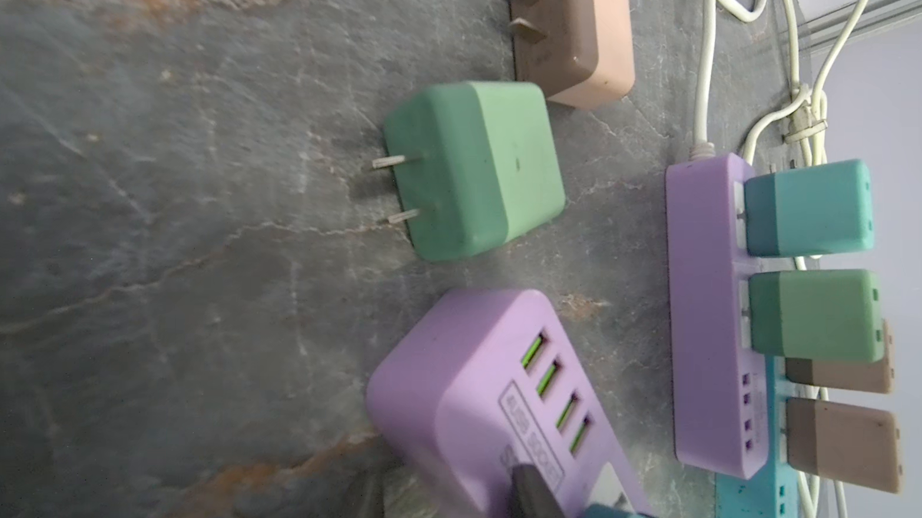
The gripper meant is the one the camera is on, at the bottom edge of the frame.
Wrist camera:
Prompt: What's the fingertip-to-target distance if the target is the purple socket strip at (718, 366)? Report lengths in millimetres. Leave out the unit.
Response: 184

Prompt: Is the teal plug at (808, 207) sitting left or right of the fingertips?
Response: right

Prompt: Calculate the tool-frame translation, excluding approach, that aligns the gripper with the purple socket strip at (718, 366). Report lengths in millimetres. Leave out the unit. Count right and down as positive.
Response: [148, 49]

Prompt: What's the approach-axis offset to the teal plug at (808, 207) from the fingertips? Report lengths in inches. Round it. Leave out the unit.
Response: 5

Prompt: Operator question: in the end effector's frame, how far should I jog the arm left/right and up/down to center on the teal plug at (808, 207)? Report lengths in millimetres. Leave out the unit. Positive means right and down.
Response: [187, -23]

